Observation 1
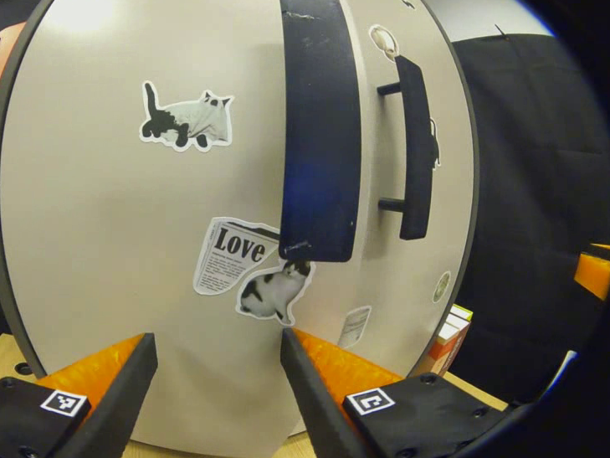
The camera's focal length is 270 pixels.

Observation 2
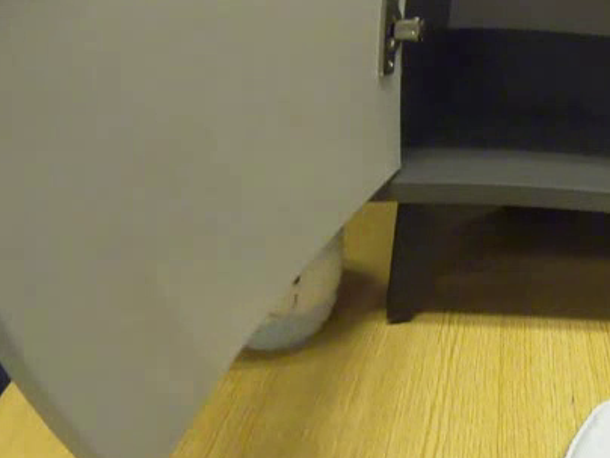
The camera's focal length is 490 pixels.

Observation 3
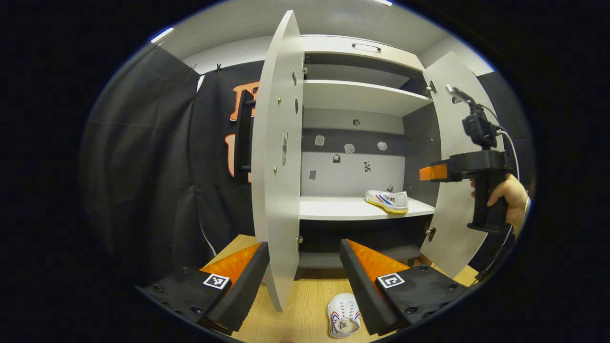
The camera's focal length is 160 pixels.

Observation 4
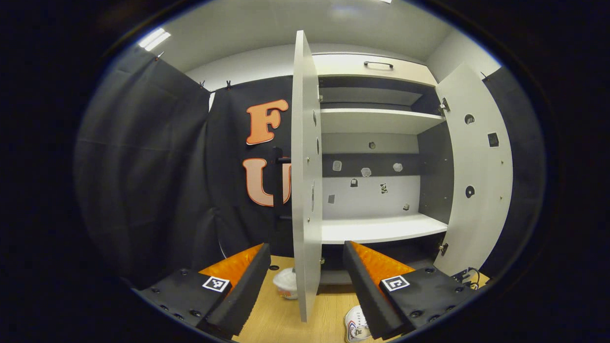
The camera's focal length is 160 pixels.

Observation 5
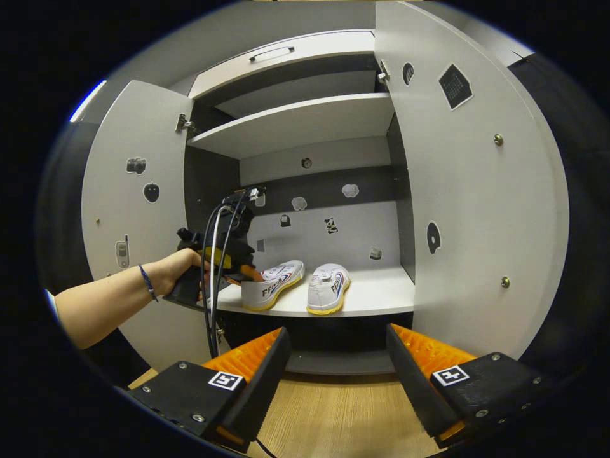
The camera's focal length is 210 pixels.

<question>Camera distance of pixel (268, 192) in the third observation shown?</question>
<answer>159 mm</answer>
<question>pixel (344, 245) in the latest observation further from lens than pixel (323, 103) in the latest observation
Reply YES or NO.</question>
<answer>YES</answer>
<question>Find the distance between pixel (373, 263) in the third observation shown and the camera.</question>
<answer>93 mm</answer>
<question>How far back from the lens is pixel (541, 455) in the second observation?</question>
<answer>208 mm</answer>
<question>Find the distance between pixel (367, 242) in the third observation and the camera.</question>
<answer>523 mm</answer>
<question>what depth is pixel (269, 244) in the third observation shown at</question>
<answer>155 mm</answer>
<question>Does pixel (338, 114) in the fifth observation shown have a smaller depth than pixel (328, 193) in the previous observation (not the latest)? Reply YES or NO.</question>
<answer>YES</answer>
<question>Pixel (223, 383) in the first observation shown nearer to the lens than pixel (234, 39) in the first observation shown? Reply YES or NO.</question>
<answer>NO</answer>
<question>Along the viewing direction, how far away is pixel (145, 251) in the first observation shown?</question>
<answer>124 mm</answer>
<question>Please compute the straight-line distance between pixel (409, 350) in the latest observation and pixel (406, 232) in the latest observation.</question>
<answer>407 mm</answer>
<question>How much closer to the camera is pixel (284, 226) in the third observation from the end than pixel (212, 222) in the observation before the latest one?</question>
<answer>644 mm</answer>
